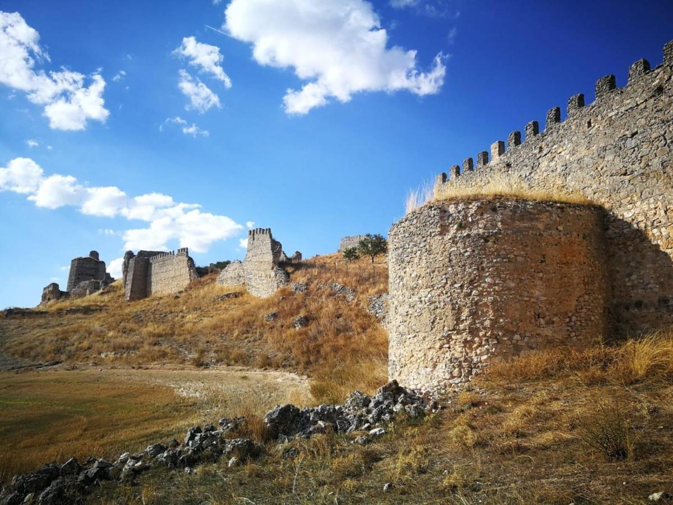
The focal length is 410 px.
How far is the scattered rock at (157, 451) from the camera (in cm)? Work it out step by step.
Opposite edges: (146, 454), (166, 444)
Actual size ≈ 35.3 cm
Size in pixels = sqrt((166 - 146)^2 + (454 - 444)^2) = 22 px
Distance = focal length * actual size / size in pixels = 410 * 35.3 / 22 = 657.9 cm
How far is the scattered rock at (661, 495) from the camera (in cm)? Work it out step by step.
Opposite edges: (647, 498), (672, 495)
Actual size ≈ 21.8 cm
Size in pixels = sqrt((672 - 647)^2 + (498 - 495)^2) = 25 px
Distance = focal length * actual size / size in pixels = 410 * 21.8 / 25 = 357.5 cm
